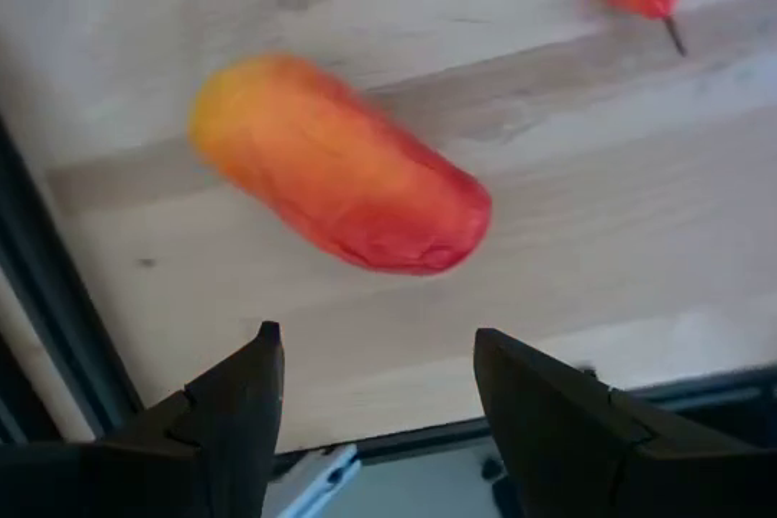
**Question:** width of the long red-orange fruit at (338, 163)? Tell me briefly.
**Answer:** The long red-orange fruit at (338, 163) is roughly 5 cm across.

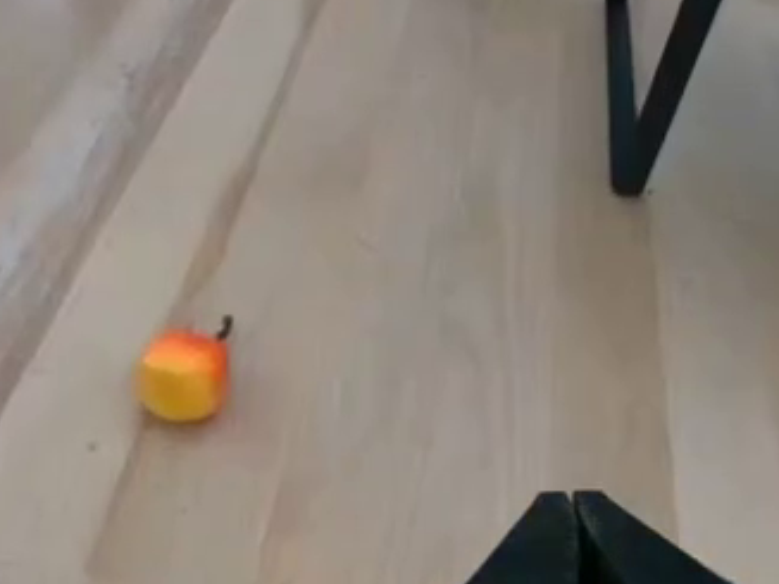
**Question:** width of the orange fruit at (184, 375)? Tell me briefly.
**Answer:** The orange fruit at (184, 375) is roughly 3 cm across.

